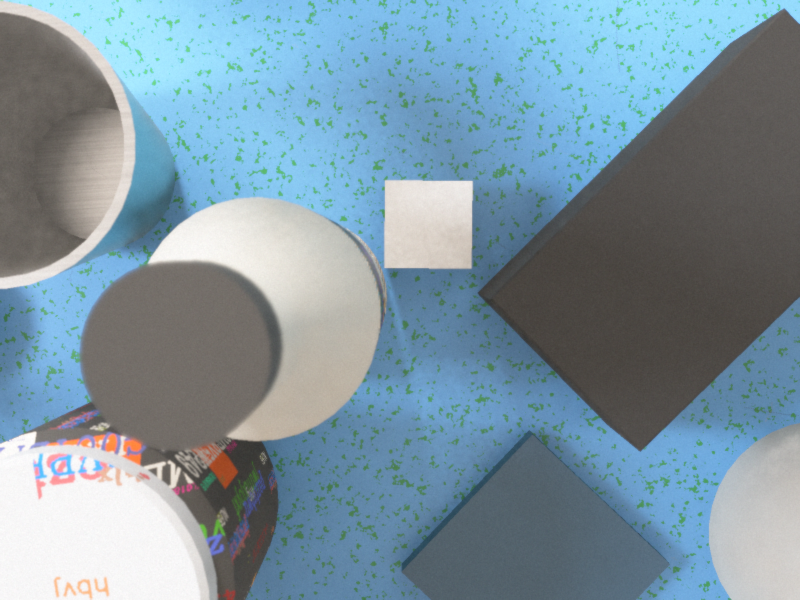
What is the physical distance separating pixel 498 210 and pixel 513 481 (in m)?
0.101

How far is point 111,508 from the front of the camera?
0.882ft

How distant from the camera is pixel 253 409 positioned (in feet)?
0.541

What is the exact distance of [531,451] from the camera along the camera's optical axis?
38.8 centimetres

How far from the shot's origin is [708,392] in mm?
397

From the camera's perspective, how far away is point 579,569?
0.389m

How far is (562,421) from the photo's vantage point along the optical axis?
0.397 m

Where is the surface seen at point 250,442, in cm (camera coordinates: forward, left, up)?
(37.5, 5.3, -5.1)

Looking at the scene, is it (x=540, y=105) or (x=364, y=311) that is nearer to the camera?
(x=364, y=311)

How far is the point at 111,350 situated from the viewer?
164 mm

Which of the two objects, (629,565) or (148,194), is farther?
(629,565)

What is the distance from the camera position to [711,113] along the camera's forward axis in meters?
0.336

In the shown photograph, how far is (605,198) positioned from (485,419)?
0.104 meters

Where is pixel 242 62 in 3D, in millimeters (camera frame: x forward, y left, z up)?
(392, 59, 89)

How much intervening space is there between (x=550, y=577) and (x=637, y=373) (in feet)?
0.315

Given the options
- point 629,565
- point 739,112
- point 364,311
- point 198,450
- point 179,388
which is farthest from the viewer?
point 629,565

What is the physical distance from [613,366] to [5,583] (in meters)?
0.192
